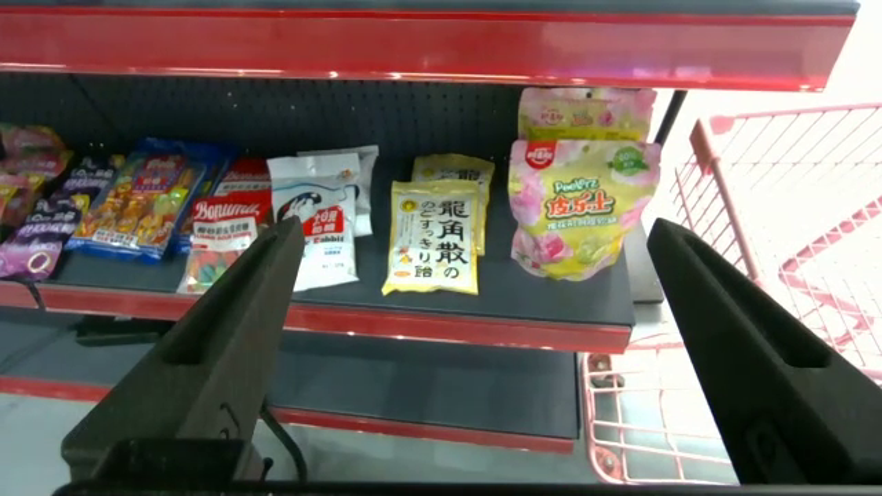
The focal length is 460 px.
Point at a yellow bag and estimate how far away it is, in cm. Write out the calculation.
Position in the image: (436, 205)
Edges: (390, 236), (474, 237)
Size in pixels = sqrt((474 - 390)^2 + (237 - 236)^2) = 84 px
True size: about 12.2 cm
Depth = focal length * true size / size in pixels = 460 * 12.2 / 84 = 66.8 cm
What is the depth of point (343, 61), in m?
0.286
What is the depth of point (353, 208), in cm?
67.3
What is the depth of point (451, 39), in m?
0.272
